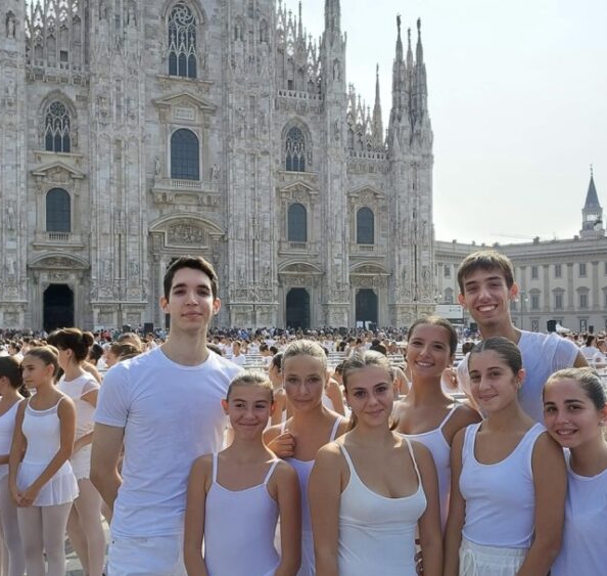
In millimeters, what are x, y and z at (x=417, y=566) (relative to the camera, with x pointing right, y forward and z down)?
(468, 3148, 1139)

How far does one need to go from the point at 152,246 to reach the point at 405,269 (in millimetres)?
13400

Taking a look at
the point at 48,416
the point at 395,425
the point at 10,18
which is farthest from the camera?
the point at 10,18

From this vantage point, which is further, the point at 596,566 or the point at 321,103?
the point at 321,103

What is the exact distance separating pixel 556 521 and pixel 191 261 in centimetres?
204

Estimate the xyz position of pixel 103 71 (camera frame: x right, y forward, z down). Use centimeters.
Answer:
(-899, 3430, -976)

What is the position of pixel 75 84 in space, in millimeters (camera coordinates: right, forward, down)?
(-10365, 34655, -9243)

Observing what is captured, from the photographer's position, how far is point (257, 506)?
3295 millimetres

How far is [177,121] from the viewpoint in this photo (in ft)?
120

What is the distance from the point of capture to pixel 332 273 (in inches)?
1533

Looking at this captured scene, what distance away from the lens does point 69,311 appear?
3549cm

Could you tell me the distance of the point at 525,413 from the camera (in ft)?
11.0

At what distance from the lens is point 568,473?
3.04 metres

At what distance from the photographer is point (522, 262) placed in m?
72.9

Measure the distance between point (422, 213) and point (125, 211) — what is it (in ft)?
51.9

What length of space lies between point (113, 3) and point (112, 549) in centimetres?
3479

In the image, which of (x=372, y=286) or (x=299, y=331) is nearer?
(x=299, y=331)

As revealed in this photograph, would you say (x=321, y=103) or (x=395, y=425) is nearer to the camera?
(x=395, y=425)

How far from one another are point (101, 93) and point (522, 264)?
4962cm

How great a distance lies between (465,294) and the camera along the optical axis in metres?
3.82

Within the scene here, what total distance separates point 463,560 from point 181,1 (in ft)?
123

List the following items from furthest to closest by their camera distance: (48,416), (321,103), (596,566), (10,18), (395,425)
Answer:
1. (321,103)
2. (10,18)
3. (48,416)
4. (395,425)
5. (596,566)

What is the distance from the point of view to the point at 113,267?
114ft
